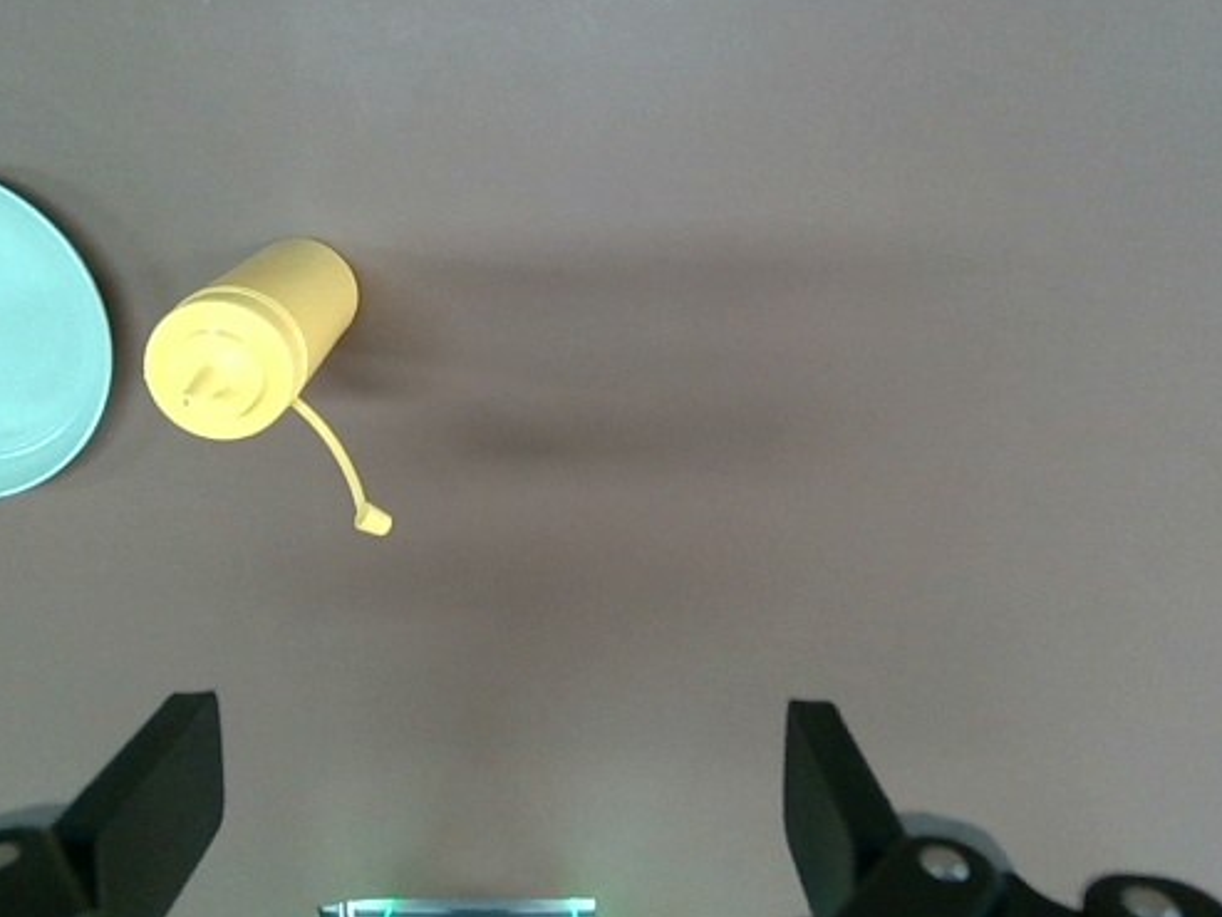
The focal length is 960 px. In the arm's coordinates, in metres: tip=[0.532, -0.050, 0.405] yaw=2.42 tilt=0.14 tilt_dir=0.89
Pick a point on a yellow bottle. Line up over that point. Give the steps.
Yellow bottle: pixel (231, 360)
Spot straight below the gripper: (546, 293)
Offset right in the image ≈ -0.125 m
Offset up in the image ≈ 0.004 m
Image right, in the arm's axes = (cos(yaw), sin(yaw)) = (cos(2.42), sin(2.42)) = (-0.751, 0.661)
Image up, in the arm's axes = (-sin(yaw), cos(yaw)) = (-0.661, -0.751)
Move = offset right × image right + offset up × image up = -0.125 × (-0.751, 0.661) + 0.004 × (-0.661, -0.751) = (0.091, -0.086) m
Target = tip + move = (0.532, -0.050) + (0.091, -0.086) = (0.623, -0.136) m
Length of the move = √(0.091² + (-0.086)²) = 0.125 m
Lined up before the move (within 0.02 m)? 0.125 ≥ 0.02, so no
